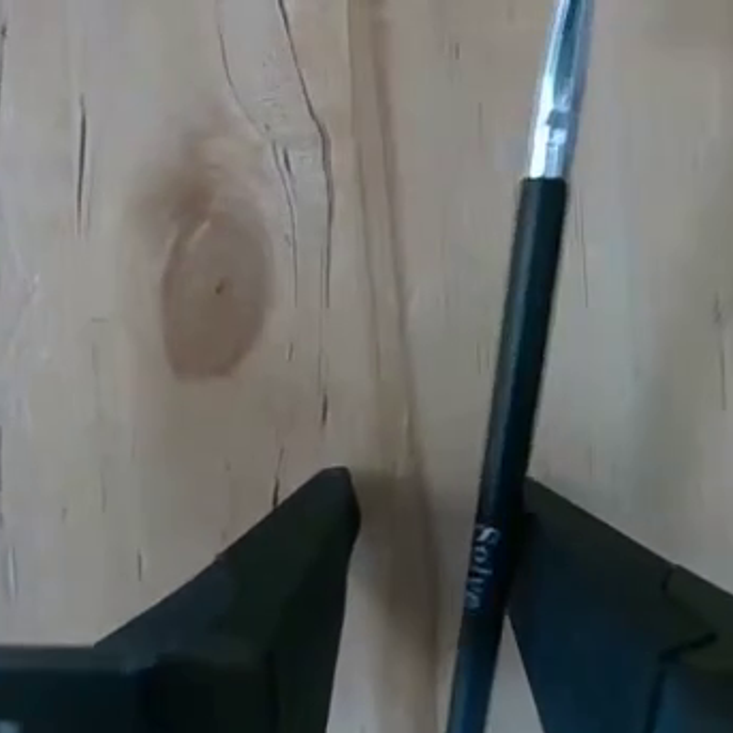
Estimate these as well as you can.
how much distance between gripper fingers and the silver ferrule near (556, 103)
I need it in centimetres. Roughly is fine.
6 cm.
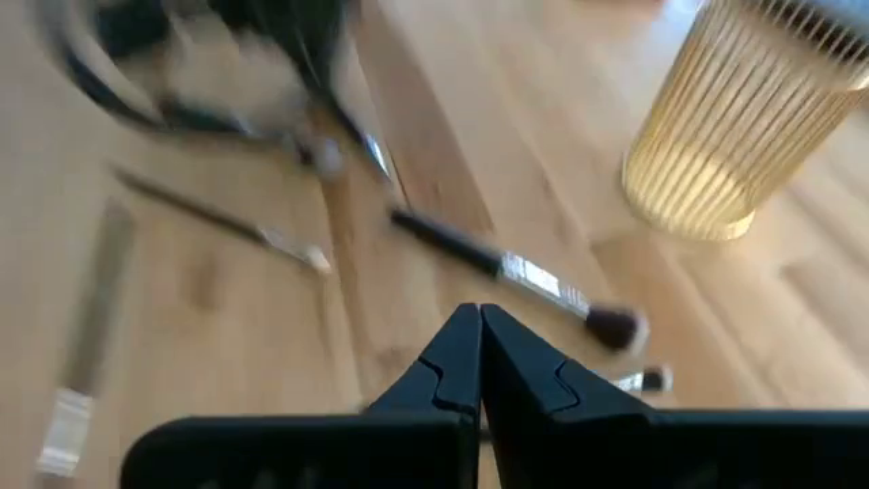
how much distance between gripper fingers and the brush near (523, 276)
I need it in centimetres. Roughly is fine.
11 cm.
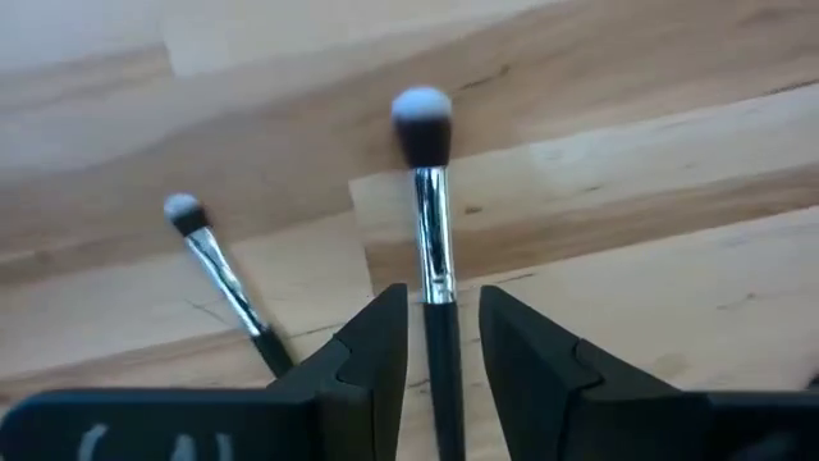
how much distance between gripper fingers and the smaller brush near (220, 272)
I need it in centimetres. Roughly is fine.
9 cm.
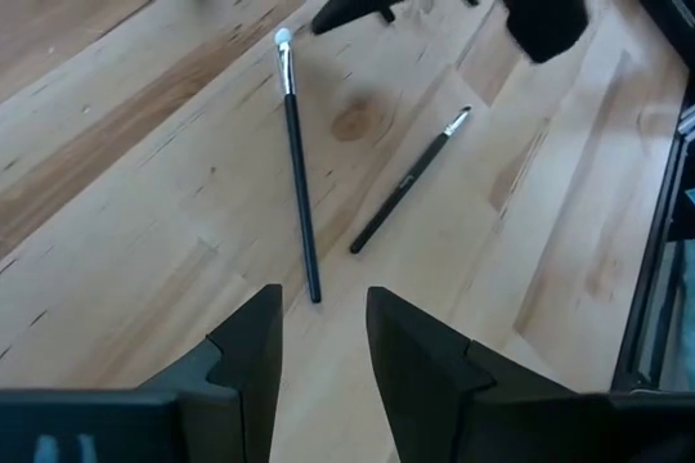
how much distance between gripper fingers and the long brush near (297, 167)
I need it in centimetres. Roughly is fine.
11 cm.
